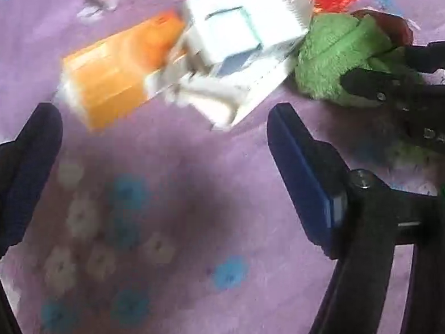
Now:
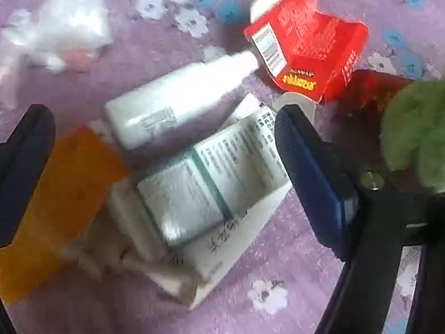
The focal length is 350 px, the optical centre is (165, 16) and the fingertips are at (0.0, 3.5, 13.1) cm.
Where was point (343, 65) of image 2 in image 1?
[341, 1]
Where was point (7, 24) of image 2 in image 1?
out of view
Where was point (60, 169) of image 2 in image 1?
[153, 31]
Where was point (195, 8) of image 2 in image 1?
out of view
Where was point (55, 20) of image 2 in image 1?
out of view
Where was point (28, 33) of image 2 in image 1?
out of view
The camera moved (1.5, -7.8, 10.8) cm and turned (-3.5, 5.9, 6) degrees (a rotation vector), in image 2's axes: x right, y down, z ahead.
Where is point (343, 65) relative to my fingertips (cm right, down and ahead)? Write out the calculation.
In image 1: (341, 1)
Lens distortion: too large to triangulate
Depth by eye ≈ 20.0 cm
Right of the camera ≈ 11.3 cm
Down from the camera ≈ 3.1 cm
From the fingertips = (right, down, depth) − fingertips = (11.3, 3.1, 20.0) − (0.0, 3.5, 13.1) = (11.3, -0.4, 6.9) cm
Would closing now pinch that exact spot? no
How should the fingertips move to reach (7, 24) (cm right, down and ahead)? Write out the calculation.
In image 1: out of view, so can't triangulate
Depth by eye ≈ 25.7 cm
Right of the camera ≈ -12.6 cm
Down from the camera ≈ 0.6 cm
From the fingertips = (right, down, depth) − fingertips = (-12.6, 0.6, 25.7) − (0.0, 3.5, 13.1) = (-12.6, -2.9, 12.6) cm
Would closing now pinch that exact spot? no
